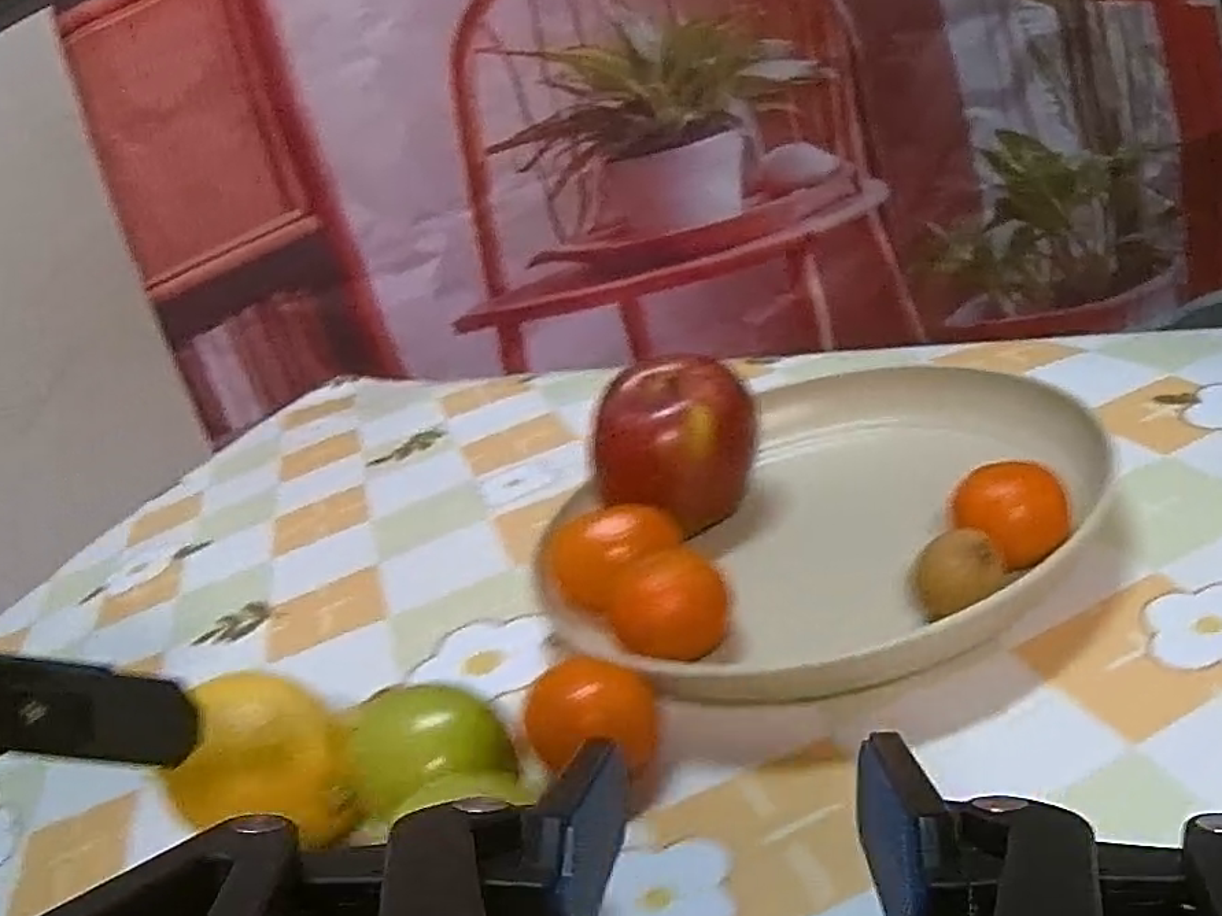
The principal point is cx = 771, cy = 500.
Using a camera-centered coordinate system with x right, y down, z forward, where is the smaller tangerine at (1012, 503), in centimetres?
8.0, -0.4, 29.4
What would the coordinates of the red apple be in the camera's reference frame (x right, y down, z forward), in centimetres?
-2.1, -3.3, 35.0
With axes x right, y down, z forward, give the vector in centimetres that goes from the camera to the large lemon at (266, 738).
-12.7, 5.9, 25.1
